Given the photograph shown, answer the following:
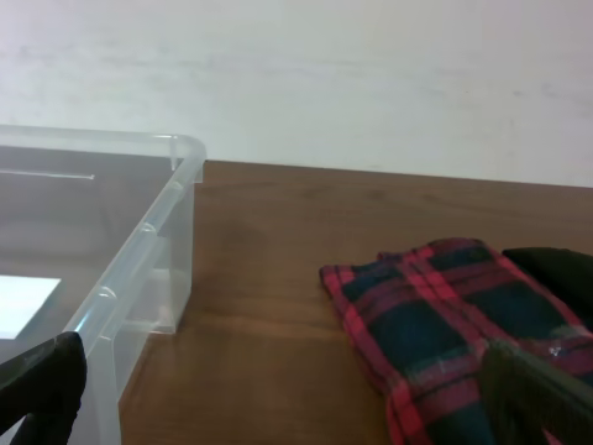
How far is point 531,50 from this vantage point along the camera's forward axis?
53.4 centimetres

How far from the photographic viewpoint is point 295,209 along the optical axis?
50.4 cm

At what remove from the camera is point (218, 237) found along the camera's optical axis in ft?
1.446

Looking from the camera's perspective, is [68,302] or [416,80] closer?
[68,302]

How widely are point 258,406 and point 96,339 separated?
0.495 feet

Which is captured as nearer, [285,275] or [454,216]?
[285,275]

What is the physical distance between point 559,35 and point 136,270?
59.9cm

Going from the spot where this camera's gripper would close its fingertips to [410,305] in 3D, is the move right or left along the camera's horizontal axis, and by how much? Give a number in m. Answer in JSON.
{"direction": "right", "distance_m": 0.085}

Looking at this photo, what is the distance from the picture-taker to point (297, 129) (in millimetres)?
589

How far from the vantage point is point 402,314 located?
0.925ft

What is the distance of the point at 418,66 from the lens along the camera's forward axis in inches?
21.43

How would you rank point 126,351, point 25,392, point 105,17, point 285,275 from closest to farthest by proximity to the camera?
point 25,392
point 126,351
point 285,275
point 105,17

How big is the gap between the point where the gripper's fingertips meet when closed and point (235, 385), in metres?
0.207

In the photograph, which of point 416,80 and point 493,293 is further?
point 416,80

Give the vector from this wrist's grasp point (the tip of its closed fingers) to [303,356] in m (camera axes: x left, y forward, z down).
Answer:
(-0.009, 0.213, 0.068)

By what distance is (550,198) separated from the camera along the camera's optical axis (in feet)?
1.907

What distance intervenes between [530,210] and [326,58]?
34.1 cm

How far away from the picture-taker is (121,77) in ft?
1.796

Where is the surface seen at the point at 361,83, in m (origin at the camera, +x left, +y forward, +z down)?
(-0.089, 0.555, -0.192)

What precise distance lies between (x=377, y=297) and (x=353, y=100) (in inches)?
13.77

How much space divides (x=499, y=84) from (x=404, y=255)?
34.5 cm

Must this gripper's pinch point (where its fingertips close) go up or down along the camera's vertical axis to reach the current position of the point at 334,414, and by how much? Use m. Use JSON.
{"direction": "down", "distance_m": 0.094}

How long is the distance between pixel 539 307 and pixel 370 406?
0.438 ft

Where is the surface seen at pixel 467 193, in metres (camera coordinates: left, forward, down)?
(-0.244, 0.580, -0.041)

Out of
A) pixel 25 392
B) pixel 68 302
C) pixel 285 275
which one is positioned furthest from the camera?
pixel 285 275

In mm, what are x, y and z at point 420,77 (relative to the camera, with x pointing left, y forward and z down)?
(-169, 552, -198)

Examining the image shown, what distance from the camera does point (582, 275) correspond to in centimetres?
34.2
